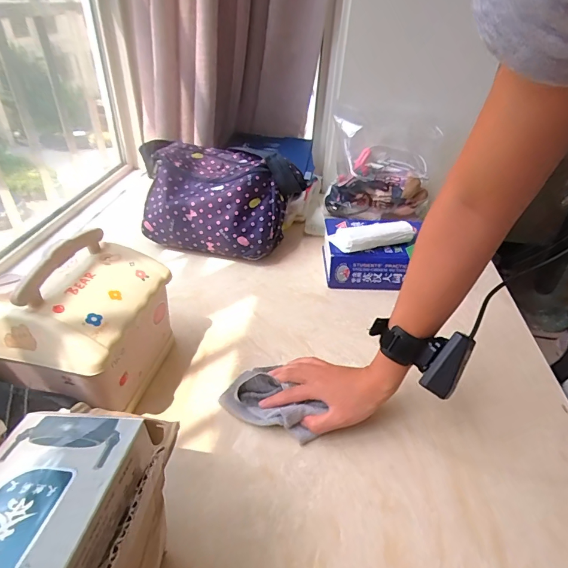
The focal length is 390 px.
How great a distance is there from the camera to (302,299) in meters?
0.678

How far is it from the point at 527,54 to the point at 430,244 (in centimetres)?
17.2

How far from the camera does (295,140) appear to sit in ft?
3.405

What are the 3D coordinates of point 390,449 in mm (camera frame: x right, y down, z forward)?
(123, 192, 455)

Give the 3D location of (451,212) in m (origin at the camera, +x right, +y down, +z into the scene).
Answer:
(0.149, -0.064, 0.349)

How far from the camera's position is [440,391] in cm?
41.5

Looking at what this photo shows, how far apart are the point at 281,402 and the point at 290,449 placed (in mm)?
55

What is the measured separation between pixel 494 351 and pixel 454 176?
1.121 ft

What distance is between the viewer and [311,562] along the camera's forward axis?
0.364 meters

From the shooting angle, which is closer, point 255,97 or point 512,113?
point 512,113

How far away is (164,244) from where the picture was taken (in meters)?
0.792

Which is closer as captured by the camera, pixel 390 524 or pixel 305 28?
pixel 390 524

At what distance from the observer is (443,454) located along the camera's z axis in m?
0.456

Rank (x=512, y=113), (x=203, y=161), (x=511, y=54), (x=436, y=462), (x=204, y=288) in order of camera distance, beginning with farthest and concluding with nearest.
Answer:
(x=203, y=161) → (x=204, y=288) → (x=436, y=462) → (x=512, y=113) → (x=511, y=54)

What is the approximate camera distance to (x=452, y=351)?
1.345ft

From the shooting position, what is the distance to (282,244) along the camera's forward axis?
2.720 ft

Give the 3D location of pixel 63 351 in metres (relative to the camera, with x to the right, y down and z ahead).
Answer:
(-0.214, 0.066, 0.381)

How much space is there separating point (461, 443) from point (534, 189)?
306mm

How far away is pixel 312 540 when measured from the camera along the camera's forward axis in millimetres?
379

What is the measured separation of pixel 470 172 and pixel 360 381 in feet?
0.824

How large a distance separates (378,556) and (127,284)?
0.389 m

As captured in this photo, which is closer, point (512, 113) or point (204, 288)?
point (512, 113)

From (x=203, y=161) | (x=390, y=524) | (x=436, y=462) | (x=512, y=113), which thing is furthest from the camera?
(x=203, y=161)
